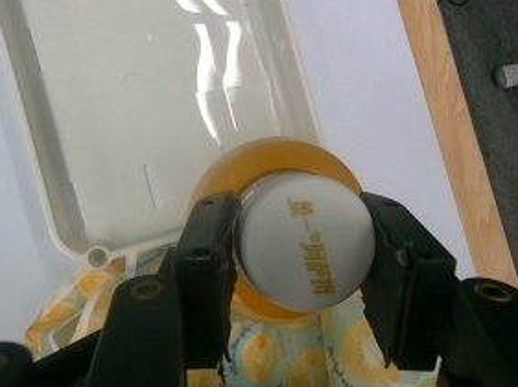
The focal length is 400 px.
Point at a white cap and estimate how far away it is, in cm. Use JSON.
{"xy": [306, 236], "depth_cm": 9.2}
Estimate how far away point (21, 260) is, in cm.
28.0
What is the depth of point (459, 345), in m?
0.07
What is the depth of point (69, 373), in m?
0.07
